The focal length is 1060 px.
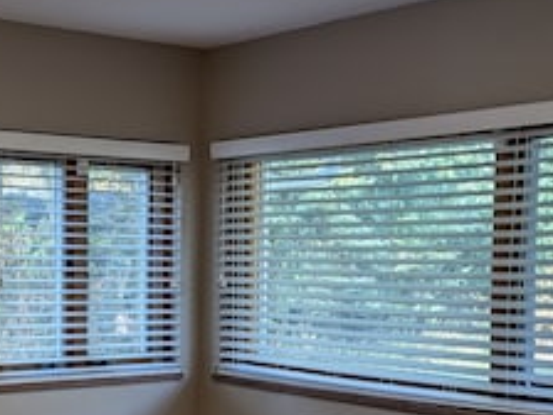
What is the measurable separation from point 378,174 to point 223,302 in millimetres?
929

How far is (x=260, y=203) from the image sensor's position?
427 cm

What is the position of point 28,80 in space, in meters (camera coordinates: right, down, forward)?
(-0.91, -0.47, 3.88)

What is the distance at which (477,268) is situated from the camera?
139 inches

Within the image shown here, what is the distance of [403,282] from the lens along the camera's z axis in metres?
3.75

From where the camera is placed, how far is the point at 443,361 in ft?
11.9

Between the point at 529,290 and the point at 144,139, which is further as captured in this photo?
the point at 144,139

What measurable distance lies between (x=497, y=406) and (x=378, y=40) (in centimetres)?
130

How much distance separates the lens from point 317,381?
4.00 metres

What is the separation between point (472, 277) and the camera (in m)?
3.55

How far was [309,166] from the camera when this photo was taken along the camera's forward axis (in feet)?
13.4

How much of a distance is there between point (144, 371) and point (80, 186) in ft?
2.63

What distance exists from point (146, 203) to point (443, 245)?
126 cm

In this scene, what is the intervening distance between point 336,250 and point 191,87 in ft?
3.27

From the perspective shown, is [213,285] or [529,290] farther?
[213,285]

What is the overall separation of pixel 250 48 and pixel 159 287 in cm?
102

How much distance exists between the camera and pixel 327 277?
4001mm

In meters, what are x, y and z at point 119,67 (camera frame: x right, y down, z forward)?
(-0.62, -0.55, 4.19)

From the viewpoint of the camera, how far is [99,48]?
412cm

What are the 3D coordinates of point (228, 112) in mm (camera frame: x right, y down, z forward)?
(-200, -383, 4379)
